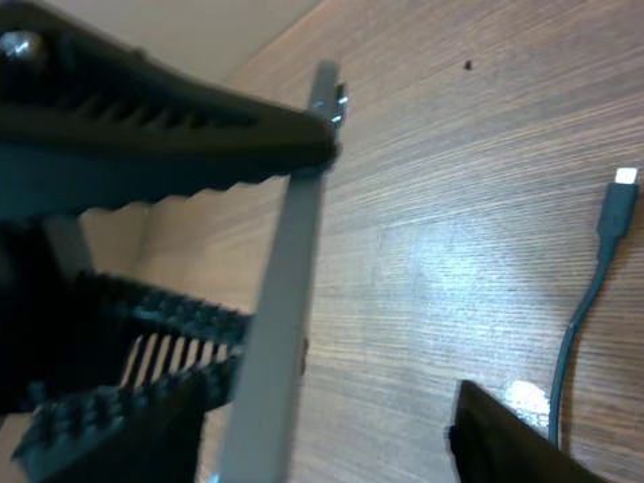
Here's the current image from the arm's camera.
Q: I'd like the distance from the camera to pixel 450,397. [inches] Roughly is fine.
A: 9 inches
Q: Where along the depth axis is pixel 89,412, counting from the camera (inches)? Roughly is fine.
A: 5 inches
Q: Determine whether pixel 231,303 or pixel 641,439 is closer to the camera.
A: Pixel 641,439
